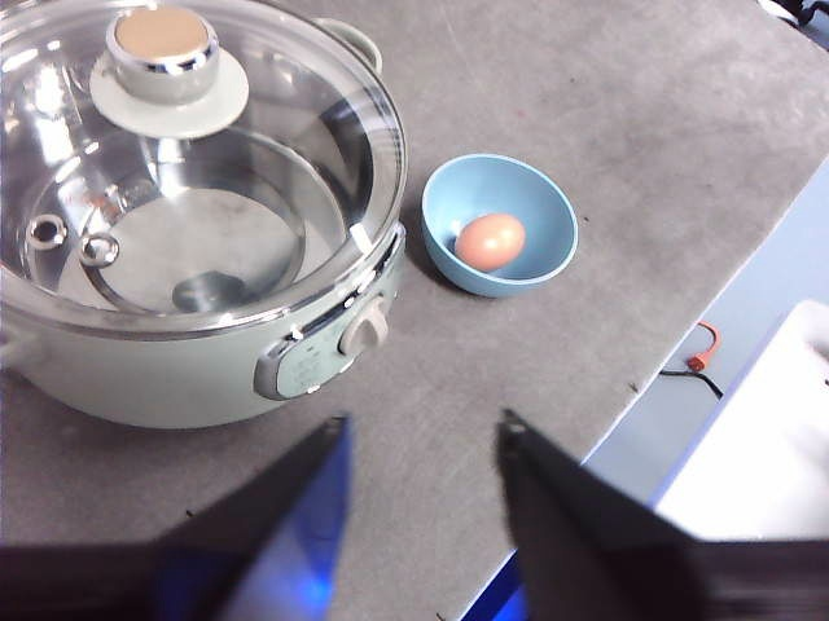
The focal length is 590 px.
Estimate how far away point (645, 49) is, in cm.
66.2
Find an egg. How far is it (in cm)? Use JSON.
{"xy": [490, 242], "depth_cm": 42.5}
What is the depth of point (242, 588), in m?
0.073
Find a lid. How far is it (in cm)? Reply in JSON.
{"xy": [165, 135], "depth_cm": 26.7}
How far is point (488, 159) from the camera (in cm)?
44.8
